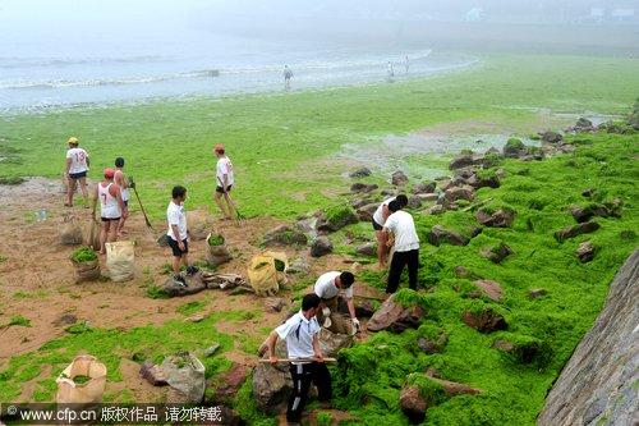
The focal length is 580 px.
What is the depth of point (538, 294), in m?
11.24
